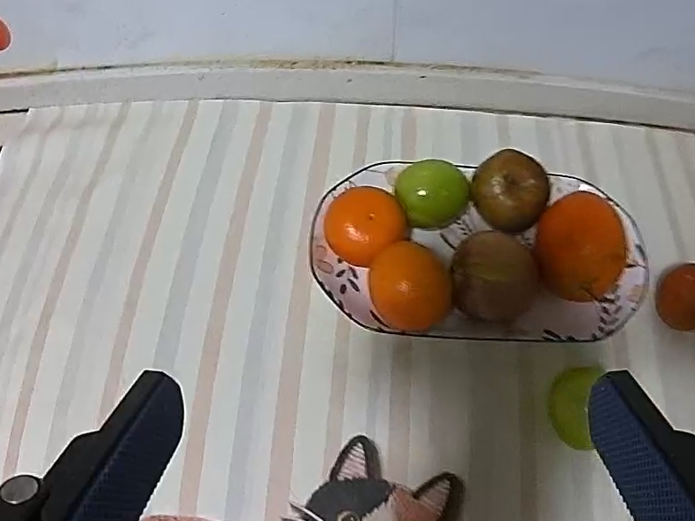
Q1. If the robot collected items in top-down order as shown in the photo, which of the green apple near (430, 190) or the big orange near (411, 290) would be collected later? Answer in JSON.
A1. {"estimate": "the big orange"}

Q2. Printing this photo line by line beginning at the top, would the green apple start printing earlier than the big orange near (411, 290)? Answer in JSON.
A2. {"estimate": "yes"}

